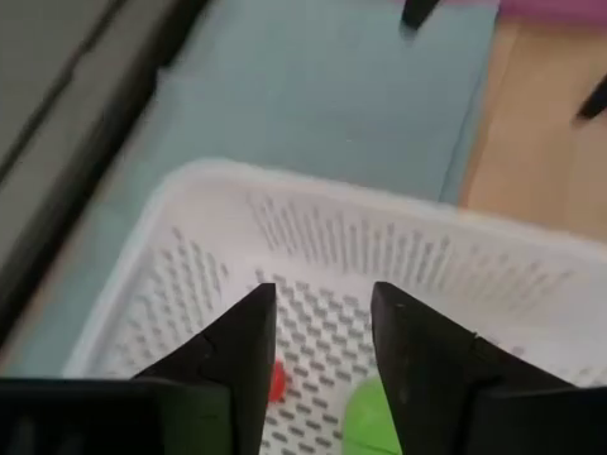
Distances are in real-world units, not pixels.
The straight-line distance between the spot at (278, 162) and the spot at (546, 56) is 19 centimetres.
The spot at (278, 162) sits 27 centimetres from the camera.
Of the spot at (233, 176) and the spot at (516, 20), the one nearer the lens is the spot at (233, 176).
